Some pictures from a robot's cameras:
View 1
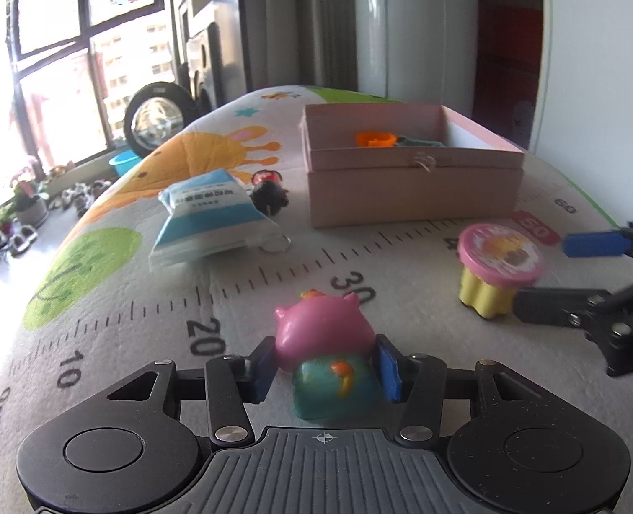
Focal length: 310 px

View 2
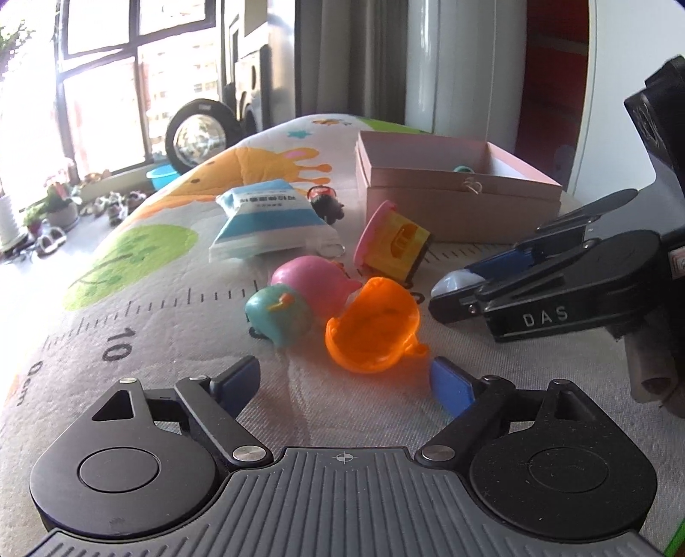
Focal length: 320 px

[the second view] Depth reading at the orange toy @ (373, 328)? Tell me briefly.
16.6 cm.

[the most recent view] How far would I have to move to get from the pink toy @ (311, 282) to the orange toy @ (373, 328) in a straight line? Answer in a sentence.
They're about 4.7 cm apart.

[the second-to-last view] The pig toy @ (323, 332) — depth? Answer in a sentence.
The depth is 12.5 cm.

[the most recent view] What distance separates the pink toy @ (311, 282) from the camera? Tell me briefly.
Around 18.6 cm.

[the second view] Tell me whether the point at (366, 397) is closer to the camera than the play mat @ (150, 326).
Yes.

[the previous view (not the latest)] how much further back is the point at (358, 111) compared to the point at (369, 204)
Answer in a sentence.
The gap is 12.5 cm.

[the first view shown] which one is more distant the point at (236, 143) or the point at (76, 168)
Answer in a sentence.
I think the point at (76, 168).

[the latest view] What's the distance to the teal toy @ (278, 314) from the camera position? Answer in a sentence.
Its depth is about 17.1 cm.

